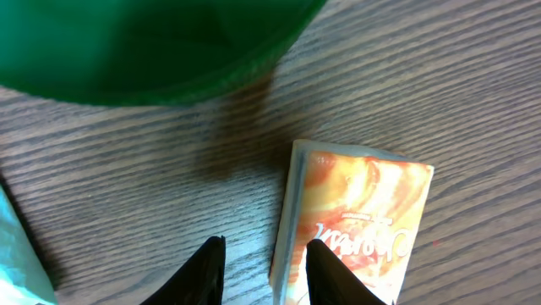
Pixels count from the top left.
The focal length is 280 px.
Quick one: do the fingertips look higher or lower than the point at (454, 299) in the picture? higher
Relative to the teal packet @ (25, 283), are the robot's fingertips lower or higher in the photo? higher
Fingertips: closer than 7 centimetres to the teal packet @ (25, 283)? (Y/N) N
